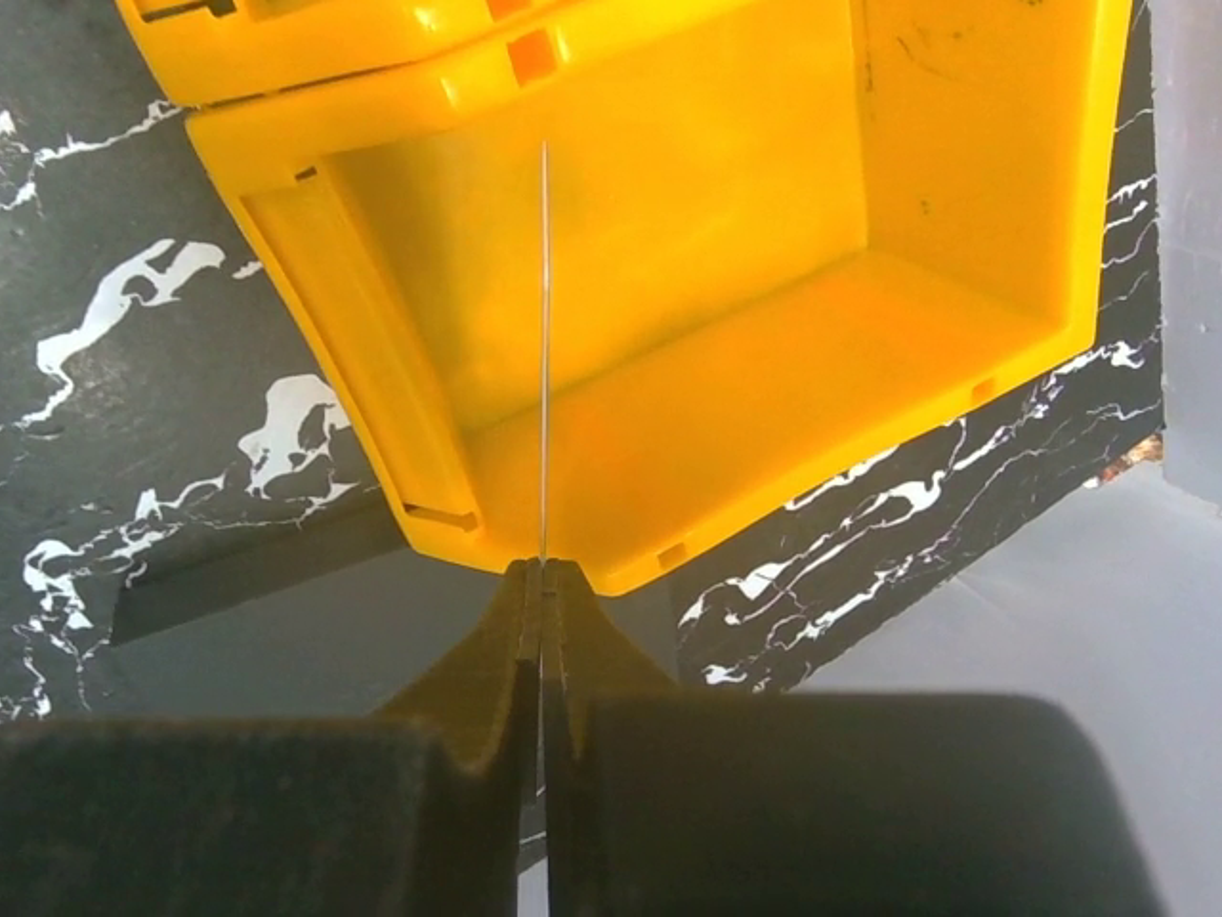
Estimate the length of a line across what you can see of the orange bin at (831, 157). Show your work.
Physical size ≈ 18.1 cm
Edge pixels: (329, 377), (1112, 134)
Size in pixels = √((1112 - 329)² + (377 - 134)²) = 820 px
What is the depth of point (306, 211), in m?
0.163
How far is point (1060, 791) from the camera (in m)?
0.039
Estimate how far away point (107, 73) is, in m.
0.177
